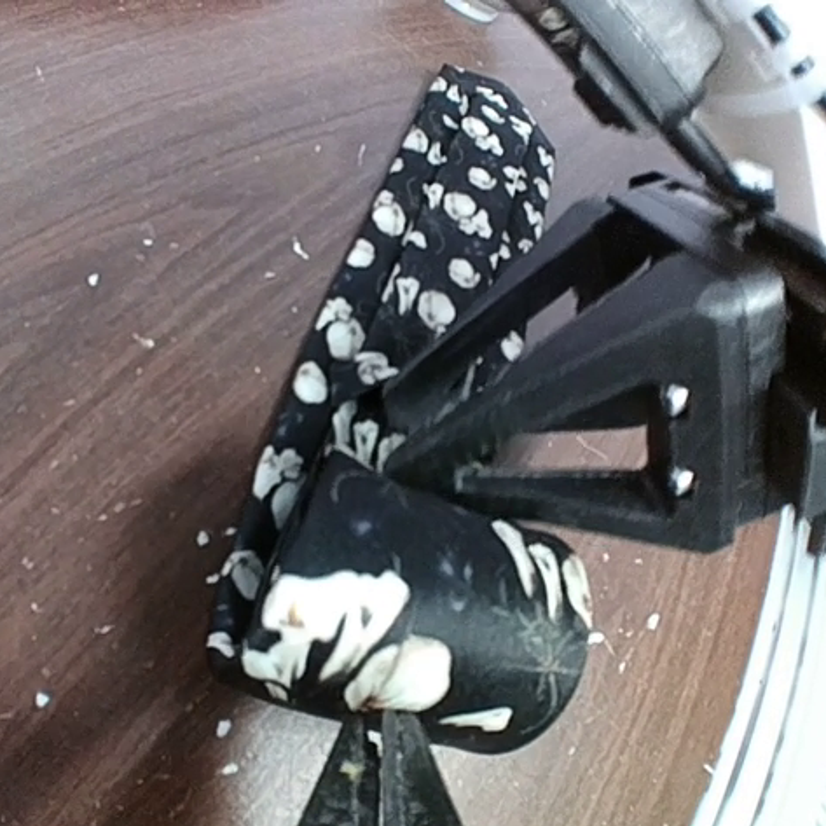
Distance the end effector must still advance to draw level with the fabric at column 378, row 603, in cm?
about 0.8 cm

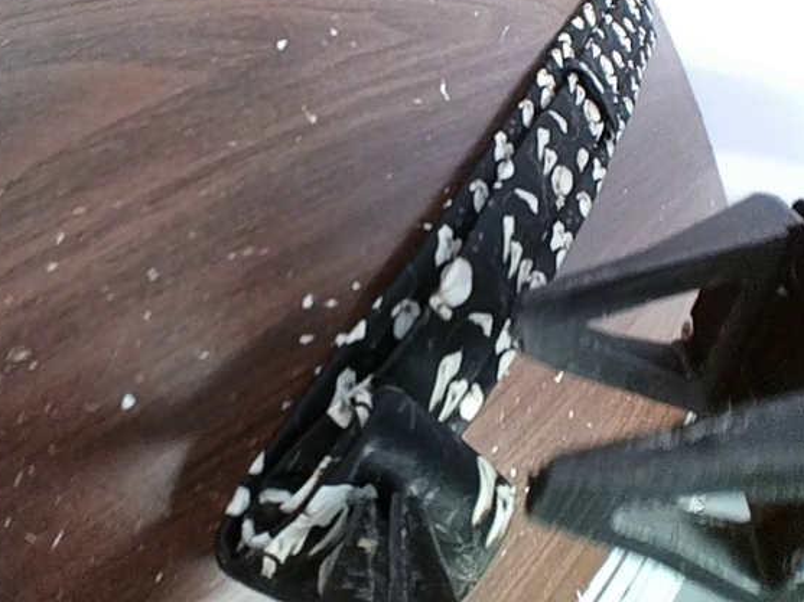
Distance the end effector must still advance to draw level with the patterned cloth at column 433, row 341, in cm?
about 5.5 cm

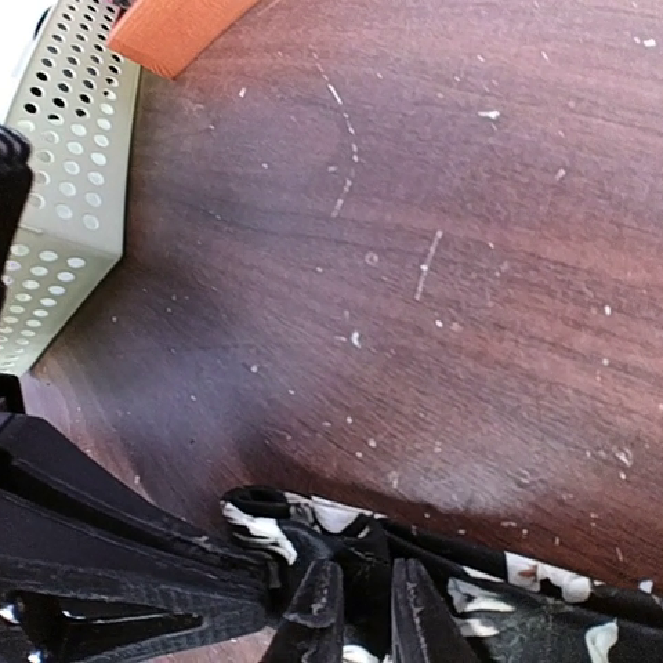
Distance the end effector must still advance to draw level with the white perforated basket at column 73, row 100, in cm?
about 18.3 cm

